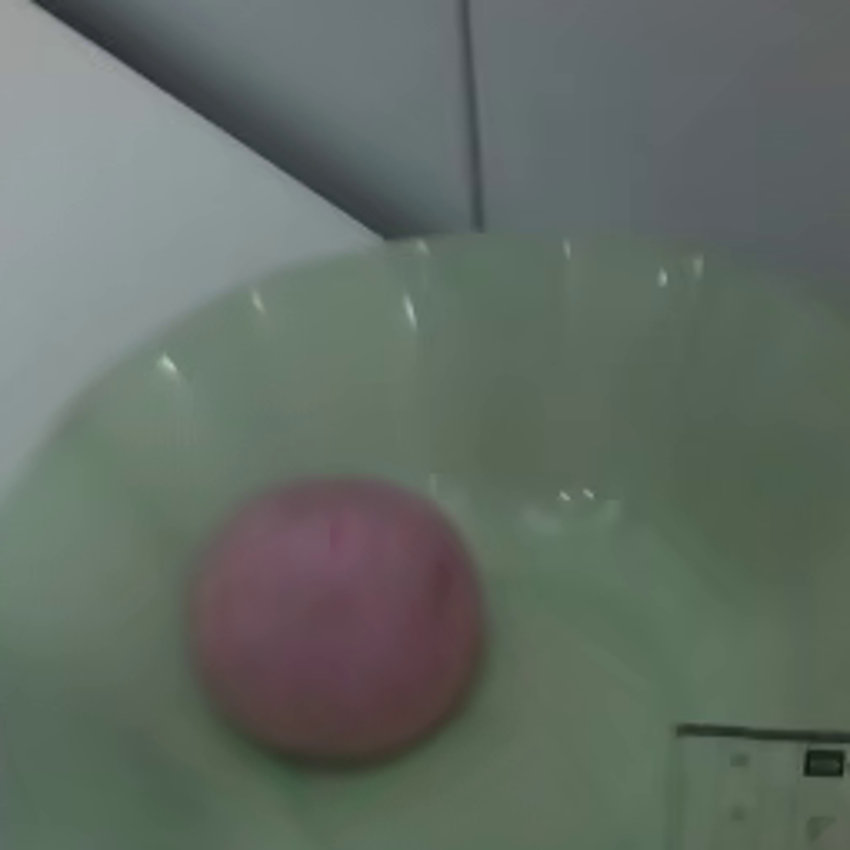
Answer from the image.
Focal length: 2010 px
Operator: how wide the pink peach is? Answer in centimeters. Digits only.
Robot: 6.4
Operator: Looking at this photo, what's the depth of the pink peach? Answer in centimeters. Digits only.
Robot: 41.6
